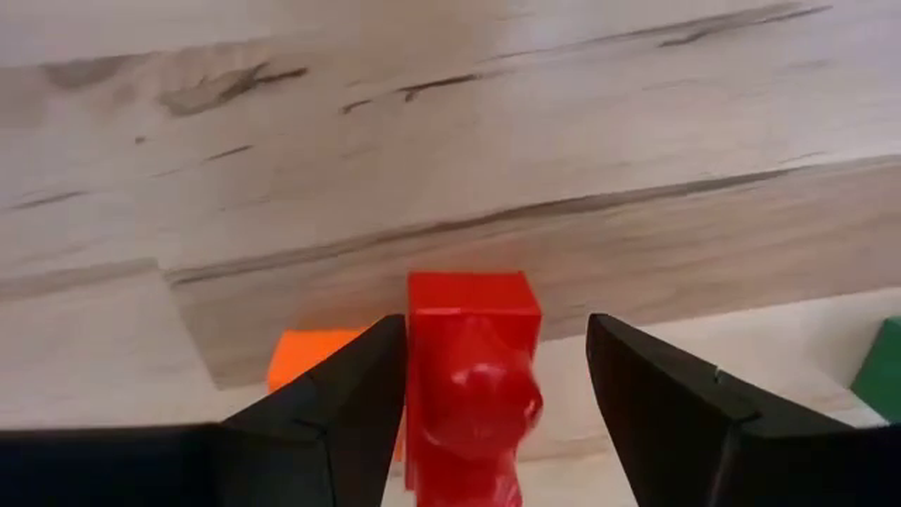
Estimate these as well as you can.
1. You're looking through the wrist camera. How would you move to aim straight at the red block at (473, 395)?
Jog 0.7 cm to the left and 0.5 cm down.
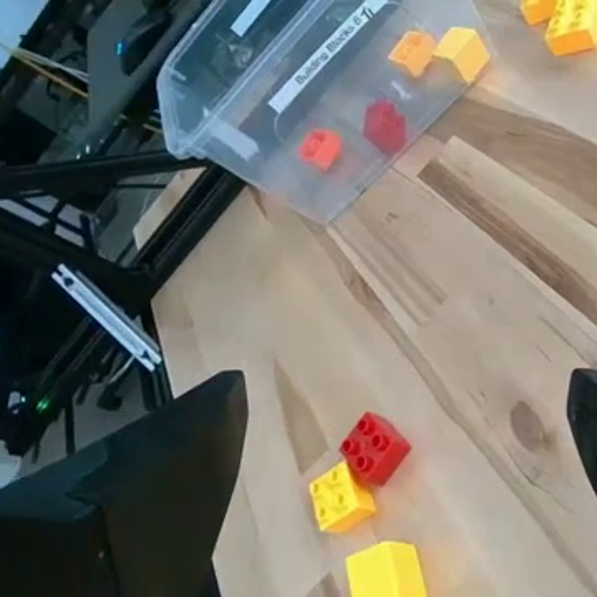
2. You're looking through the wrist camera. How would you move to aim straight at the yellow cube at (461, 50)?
Jog 6.5 cm to the right and 8.9 cm up.
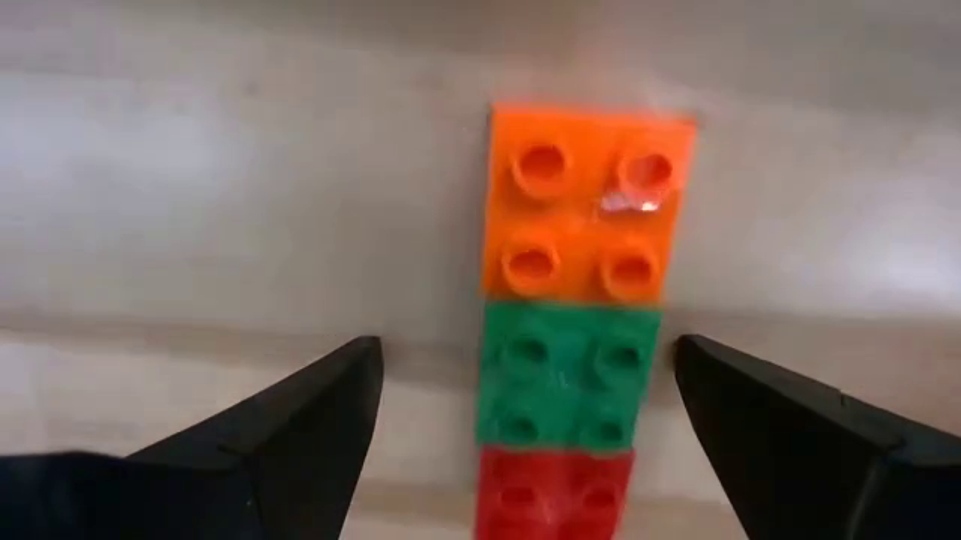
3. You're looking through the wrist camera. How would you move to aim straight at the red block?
Jog 0.2 cm to the right and 2.2 cm down.
